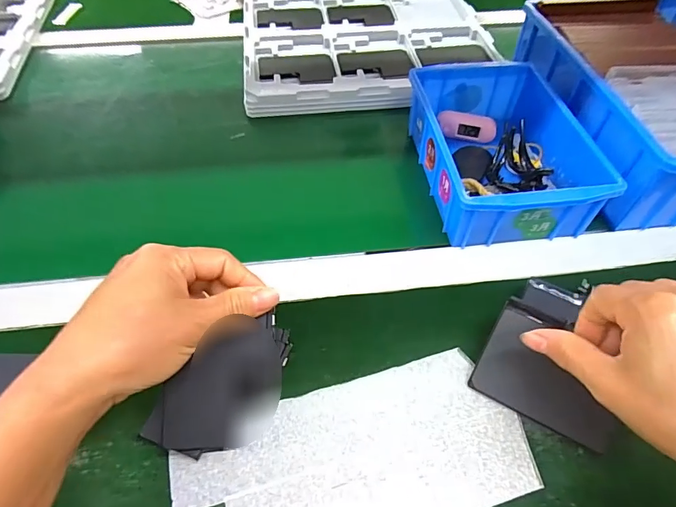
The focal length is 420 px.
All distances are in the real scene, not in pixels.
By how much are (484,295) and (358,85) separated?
0.289m

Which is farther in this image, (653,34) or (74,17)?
(74,17)

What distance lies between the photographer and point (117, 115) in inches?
19.34

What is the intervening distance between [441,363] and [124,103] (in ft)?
1.513

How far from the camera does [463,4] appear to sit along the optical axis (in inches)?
24.12

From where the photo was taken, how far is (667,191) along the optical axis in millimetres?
338

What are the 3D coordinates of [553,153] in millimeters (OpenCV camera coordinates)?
(207, -96, 409)

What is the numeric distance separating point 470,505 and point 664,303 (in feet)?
0.501

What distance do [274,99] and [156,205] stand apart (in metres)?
0.172

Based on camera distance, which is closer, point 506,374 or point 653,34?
point 506,374

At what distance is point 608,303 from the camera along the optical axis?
0.733 feet

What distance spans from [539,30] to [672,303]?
0.378 meters

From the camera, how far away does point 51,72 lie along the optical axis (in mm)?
537

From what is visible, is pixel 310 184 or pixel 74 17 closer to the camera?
pixel 310 184

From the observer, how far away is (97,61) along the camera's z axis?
1.806 feet

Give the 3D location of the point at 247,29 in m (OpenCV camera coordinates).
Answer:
(-0.117, -0.288, 0.568)

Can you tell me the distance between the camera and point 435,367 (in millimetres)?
296

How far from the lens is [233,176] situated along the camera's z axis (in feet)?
1.600

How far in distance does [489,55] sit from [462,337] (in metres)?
0.393

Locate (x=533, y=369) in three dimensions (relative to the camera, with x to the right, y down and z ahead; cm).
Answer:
(13.2, 7.8, 27.7)

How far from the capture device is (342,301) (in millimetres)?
327

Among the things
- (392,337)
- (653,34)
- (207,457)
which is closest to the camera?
(207,457)

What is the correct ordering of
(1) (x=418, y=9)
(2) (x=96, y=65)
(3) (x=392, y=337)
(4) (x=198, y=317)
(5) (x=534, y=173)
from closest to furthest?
1. (4) (x=198, y=317)
2. (3) (x=392, y=337)
3. (5) (x=534, y=173)
4. (2) (x=96, y=65)
5. (1) (x=418, y=9)
